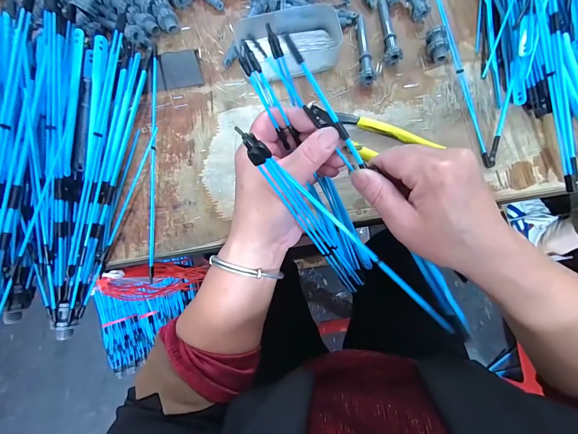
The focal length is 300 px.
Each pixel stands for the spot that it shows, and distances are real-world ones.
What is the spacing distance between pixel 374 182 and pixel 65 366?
4.796 ft

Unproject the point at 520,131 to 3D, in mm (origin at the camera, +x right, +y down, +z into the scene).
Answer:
(268, -99, 352)

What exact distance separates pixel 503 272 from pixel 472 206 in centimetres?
4.8

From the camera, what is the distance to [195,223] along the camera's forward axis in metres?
0.333

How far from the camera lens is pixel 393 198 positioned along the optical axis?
208mm

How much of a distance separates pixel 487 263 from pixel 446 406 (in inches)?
3.65

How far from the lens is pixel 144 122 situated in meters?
0.361

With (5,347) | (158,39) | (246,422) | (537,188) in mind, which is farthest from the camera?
(5,347)

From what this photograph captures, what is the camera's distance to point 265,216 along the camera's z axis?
8.65 inches

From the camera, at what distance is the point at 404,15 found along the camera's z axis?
1.261 feet

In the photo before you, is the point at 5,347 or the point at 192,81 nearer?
the point at 192,81

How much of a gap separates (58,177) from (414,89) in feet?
1.294

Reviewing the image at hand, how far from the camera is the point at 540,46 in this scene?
12.78 inches

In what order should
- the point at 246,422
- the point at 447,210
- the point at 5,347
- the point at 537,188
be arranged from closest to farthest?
the point at 447,210 → the point at 246,422 → the point at 537,188 → the point at 5,347

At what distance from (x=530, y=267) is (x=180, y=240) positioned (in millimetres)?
305

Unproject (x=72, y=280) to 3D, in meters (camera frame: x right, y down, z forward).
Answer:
(-0.212, 0.062, 0.298)

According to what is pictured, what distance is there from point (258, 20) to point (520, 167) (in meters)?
0.350

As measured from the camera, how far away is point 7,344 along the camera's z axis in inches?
42.62

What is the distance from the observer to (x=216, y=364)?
247mm

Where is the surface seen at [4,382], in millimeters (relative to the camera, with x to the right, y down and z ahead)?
(-1022, 594, 1091)

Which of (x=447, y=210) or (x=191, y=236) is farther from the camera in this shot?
(x=191, y=236)

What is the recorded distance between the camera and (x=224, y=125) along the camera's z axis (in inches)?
14.08

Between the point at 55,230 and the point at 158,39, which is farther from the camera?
the point at 158,39
